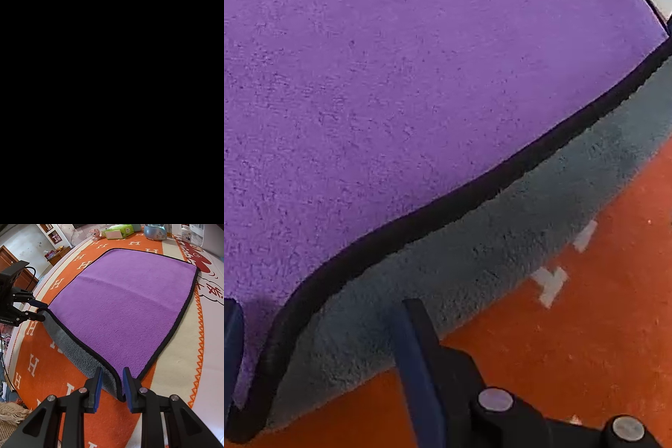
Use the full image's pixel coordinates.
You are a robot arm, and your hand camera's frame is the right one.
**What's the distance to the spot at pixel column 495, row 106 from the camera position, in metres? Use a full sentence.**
Looking through the camera, the spot at pixel column 495, row 106 is about 0.173 m away.

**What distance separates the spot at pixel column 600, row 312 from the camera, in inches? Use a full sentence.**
The spot at pixel column 600, row 312 appears at a camera distance of 7.3 in.

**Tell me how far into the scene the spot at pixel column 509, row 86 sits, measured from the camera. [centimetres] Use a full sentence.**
The camera is separated from the spot at pixel column 509, row 86 by 17.8 cm.

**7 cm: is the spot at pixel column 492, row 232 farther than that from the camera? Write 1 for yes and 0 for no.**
1

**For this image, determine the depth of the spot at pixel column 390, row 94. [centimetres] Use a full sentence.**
The spot at pixel column 390, row 94 has a depth from the camera of 15.5 cm.

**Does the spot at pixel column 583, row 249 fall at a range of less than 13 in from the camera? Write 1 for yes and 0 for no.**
1

